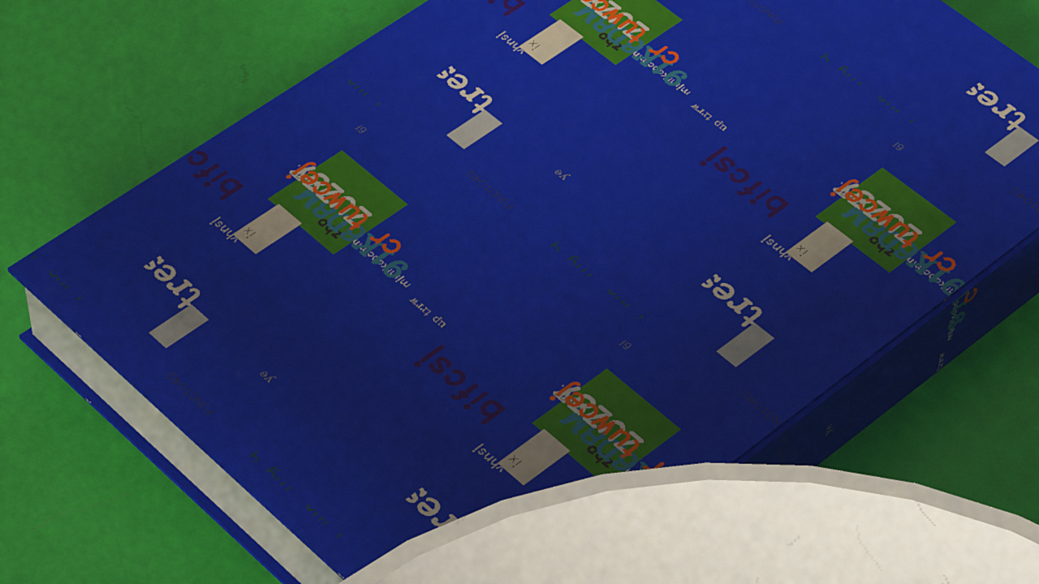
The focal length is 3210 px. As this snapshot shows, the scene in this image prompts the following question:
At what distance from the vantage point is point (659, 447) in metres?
0.55

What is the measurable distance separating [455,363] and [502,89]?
0.07 meters

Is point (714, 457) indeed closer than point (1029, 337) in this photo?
Yes

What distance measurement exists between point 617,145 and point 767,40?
4.0 cm

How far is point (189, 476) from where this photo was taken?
566 mm

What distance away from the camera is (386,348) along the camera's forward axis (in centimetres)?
56.2

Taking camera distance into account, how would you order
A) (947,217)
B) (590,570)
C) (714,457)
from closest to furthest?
1. (590,570)
2. (714,457)
3. (947,217)

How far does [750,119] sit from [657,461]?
83 millimetres

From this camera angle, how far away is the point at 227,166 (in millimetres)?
590

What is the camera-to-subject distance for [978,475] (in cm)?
57.0

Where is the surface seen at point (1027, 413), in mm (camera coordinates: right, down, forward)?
(92, 22, 579)

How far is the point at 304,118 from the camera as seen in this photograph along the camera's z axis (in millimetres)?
598

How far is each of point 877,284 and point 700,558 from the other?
122mm

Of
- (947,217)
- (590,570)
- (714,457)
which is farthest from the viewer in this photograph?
(947,217)

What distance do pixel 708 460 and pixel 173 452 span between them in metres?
0.10

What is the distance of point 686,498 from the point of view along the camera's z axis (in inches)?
17.80

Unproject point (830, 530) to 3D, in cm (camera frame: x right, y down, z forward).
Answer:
(4.4, 3.4, 45.6)

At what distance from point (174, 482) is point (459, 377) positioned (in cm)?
5.5

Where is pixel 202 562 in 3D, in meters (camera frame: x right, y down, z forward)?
(-0.055, 0.047, 0.556)

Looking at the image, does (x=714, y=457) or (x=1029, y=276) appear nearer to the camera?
(x=714, y=457)

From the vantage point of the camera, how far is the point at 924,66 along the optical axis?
60.8cm

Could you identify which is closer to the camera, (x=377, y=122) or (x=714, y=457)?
(x=714, y=457)

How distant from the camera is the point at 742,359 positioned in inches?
22.09
